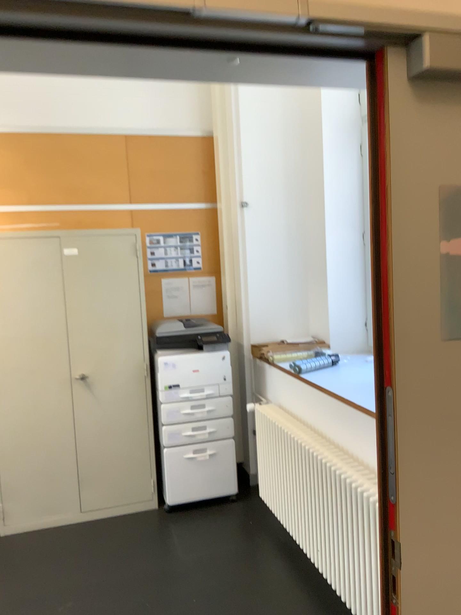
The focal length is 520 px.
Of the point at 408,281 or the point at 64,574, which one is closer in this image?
the point at 408,281

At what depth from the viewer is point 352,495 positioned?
2.12 meters

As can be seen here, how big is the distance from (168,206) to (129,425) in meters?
1.63

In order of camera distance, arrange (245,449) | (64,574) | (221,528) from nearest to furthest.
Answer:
(64,574) < (221,528) < (245,449)

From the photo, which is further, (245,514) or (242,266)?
(242,266)

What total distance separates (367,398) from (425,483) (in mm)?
1548

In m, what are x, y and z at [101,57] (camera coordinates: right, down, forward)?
(-0.22, -0.42, 0.88)

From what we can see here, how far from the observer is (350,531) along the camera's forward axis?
2.16 meters

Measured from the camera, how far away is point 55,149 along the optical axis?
12.1 ft

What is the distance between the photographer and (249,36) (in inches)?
33.9

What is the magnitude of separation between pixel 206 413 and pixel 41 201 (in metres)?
1.90

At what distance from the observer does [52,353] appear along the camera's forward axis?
328cm

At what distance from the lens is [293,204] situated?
3773 millimetres

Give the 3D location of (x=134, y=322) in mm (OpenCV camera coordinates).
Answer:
(-626, 139, 3406)

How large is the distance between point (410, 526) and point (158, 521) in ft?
8.60

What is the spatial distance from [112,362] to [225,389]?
0.77 metres

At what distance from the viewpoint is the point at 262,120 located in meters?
3.68

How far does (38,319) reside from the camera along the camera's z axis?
3.24 metres

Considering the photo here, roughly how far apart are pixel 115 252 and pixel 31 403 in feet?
3.58

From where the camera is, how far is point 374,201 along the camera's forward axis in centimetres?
96

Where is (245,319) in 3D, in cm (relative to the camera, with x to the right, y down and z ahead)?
(11, 14, 378)

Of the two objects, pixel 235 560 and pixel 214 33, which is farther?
pixel 235 560

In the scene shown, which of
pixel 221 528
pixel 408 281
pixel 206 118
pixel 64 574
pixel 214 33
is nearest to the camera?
pixel 214 33
